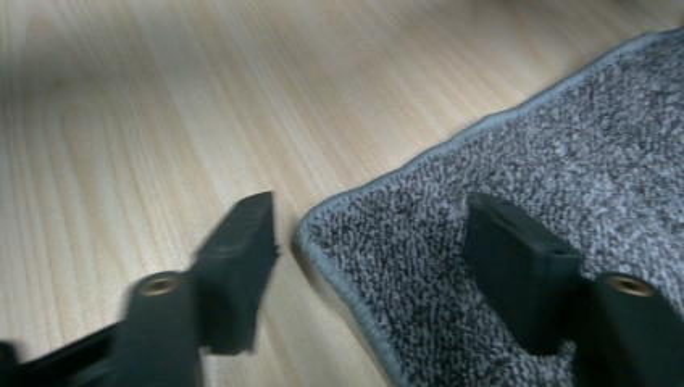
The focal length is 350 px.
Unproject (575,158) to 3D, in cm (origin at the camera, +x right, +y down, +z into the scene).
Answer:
(8.7, -1.3, 12.9)

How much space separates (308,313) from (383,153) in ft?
0.20

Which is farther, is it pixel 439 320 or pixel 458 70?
pixel 458 70

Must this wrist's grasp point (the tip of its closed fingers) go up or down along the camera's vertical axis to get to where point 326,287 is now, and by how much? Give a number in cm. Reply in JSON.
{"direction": "down", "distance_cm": 2.3}

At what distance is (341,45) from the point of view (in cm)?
14.8

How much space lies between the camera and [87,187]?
120 mm

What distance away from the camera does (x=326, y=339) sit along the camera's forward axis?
10.4 cm

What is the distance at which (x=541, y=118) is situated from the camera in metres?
0.14

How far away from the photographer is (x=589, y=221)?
0.12 meters

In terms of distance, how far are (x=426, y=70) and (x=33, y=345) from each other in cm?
16.2

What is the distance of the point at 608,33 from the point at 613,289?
0.15 metres

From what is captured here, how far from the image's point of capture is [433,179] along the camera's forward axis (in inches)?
4.83

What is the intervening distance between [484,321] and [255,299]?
59 mm

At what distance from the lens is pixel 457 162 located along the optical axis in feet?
0.41

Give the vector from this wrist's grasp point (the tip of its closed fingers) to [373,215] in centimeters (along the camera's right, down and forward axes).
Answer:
(0.2, 0.1, 0.4)

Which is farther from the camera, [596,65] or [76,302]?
[596,65]

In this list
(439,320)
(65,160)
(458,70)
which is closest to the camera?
(439,320)

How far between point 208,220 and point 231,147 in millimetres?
28

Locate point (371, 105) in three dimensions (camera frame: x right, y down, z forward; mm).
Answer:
(12, -34, 136)

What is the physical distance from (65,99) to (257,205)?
0.345 feet

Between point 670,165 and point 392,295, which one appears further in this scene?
point 670,165

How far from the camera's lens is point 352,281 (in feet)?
0.35

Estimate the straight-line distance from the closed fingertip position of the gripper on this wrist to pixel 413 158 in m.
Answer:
0.03

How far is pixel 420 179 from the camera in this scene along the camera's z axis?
0.12 metres

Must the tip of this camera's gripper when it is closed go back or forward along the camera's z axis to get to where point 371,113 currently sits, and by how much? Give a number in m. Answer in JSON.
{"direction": "forward", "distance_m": 0.023}

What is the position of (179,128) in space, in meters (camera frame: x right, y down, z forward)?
(-0.060, -0.024, 0.130)

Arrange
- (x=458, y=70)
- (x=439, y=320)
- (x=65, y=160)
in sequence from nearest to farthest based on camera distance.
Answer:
(x=439, y=320), (x=65, y=160), (x=458, y=70)
